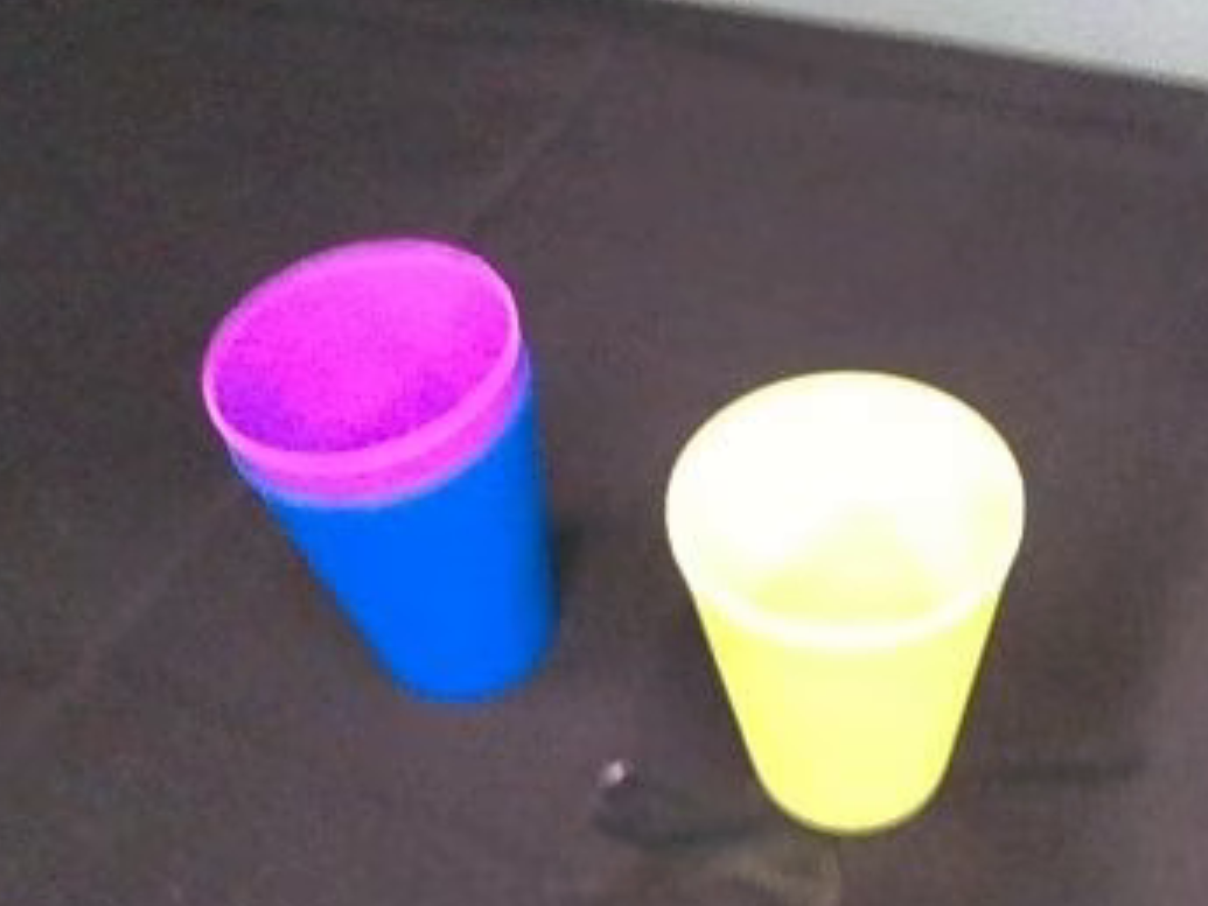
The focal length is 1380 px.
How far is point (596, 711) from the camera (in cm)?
32.6
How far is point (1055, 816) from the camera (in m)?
0.296
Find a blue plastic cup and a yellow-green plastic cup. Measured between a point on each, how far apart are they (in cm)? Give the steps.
Blue plastic cup: pixel (365, 376), depth ≈ 31.1 cm
Yellow-green plastic cup: pixel (849, 501), depth ≈ 28.3 cm
Difference across the image ≈ 10.9 cm
Depth difference = 31.1 − 28.3 = 2.8 cm
Straight-line distance = √(difference across the image² + depth difference²) = √(10.9² + 2.8²) = 11.3 cm
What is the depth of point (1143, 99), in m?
0.457
